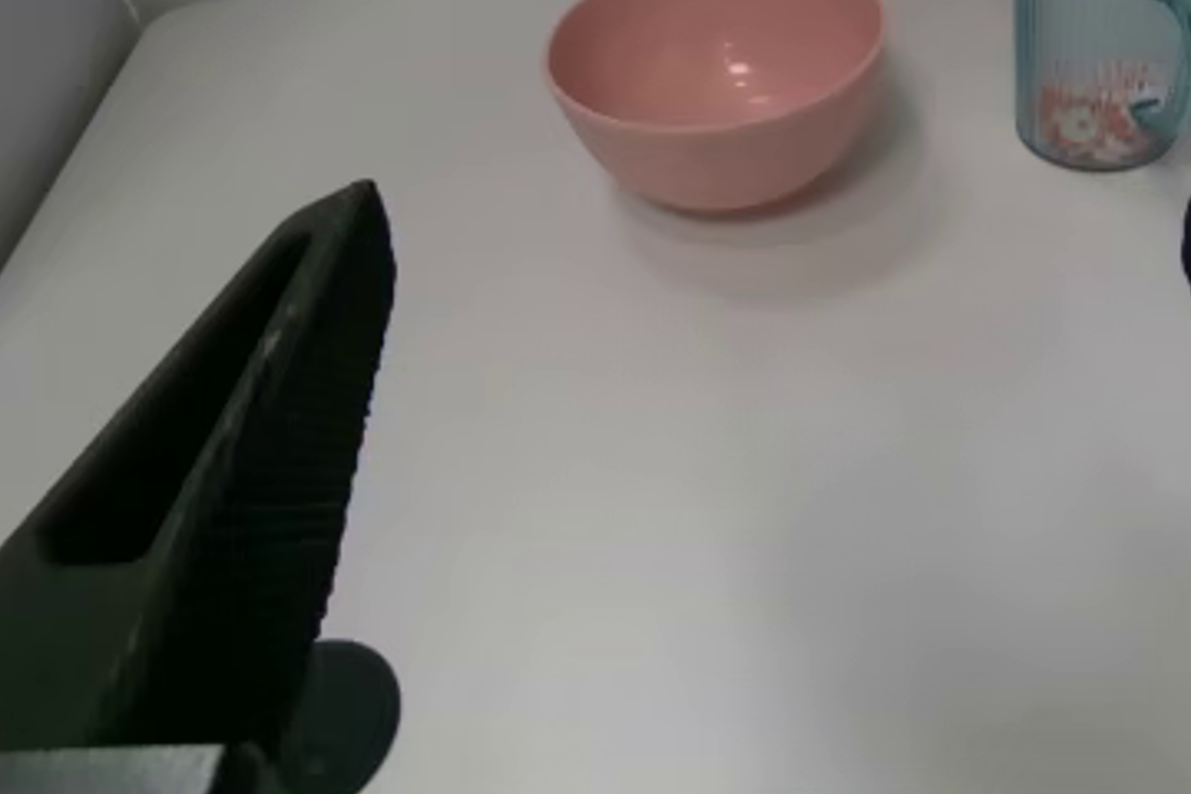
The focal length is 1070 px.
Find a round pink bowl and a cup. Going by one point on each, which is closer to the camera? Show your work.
Round pink bowl: pixel (712, 57), depth ~ 52.4 cm
Cup: pixel (1116, 61), depth ~ 43.0 cm
Comparison: 43.0 < 52.4
Answer: cup
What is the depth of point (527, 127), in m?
0.556
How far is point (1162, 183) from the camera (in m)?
0.459
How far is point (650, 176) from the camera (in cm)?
43.6
